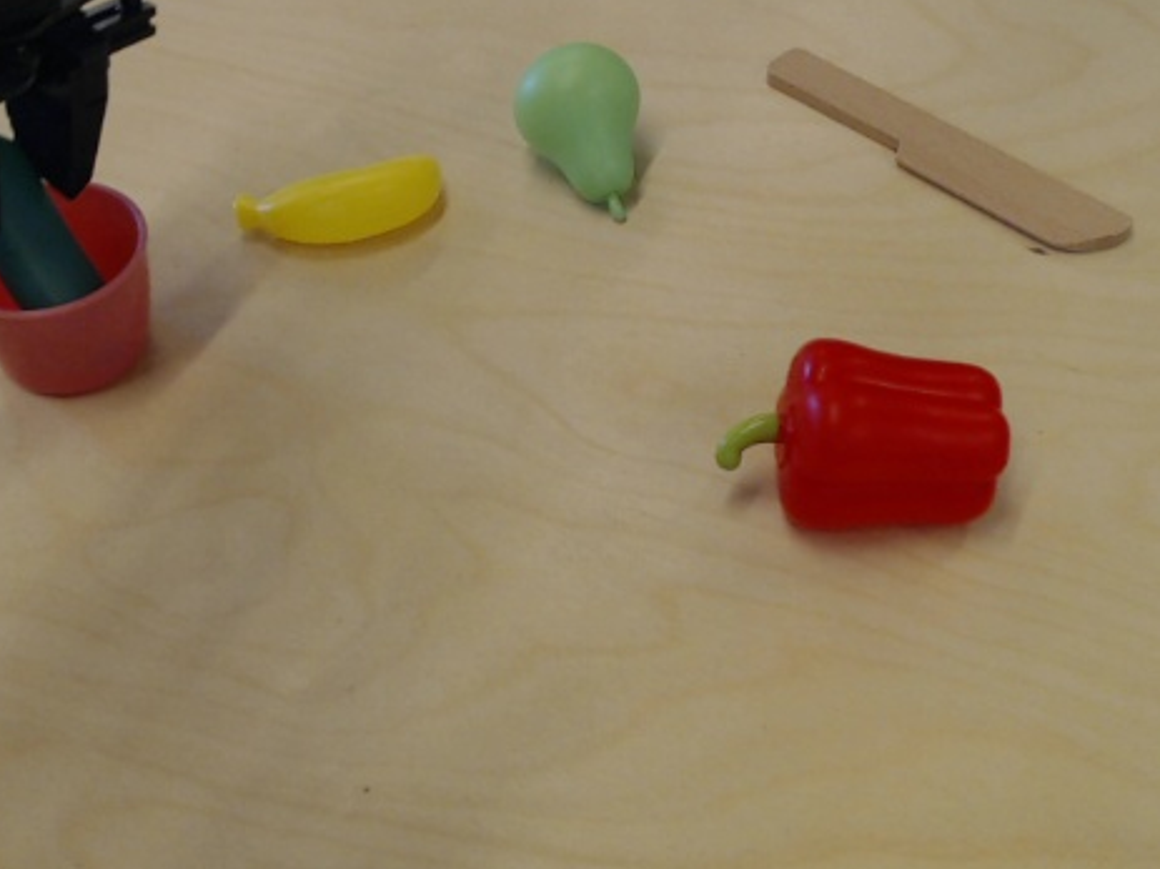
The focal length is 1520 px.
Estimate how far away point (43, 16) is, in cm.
39.3
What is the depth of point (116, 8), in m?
0.431
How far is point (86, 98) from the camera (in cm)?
42.1
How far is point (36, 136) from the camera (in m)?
0.441
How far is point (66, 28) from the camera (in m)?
0.411
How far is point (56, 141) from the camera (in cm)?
43.5
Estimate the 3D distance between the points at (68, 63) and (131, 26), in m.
0.029
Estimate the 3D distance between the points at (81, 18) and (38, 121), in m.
0.038
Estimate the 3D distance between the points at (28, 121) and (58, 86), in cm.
2.6
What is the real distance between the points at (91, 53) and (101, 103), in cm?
1.8
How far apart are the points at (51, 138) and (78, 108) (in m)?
0.021
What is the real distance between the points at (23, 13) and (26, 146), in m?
0.068
